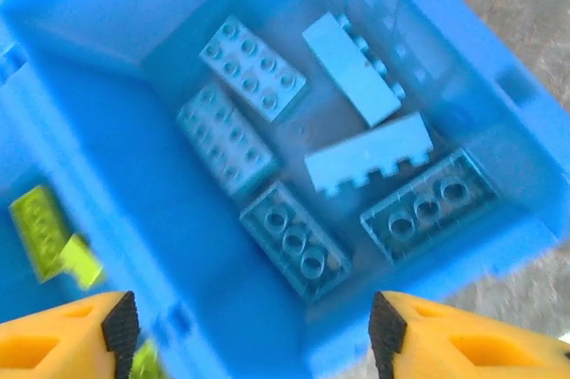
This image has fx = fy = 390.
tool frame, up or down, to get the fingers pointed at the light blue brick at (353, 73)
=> To aim directly at the light blue brick at (353, 73), the end effector must shift, in its own frame, up.
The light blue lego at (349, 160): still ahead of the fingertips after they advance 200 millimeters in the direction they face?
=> No.
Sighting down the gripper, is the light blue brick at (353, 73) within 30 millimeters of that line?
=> No.
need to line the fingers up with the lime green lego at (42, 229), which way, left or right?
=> With respect to the fingers, the lime green lego at (42, 229) is located on the left.
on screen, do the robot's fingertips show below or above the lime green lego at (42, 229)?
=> In the frame, the robot's fingertips are below the lime green lego at (42, 229).
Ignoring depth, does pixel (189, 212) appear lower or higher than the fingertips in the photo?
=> In the photo, pixel (189, 212) appears higher than the fingertips.
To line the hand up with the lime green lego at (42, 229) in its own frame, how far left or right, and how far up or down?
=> To center the lime green lego at (42, 229) on the tool axis, the gripper moves 158 millimeters left and 102 millimeters down.
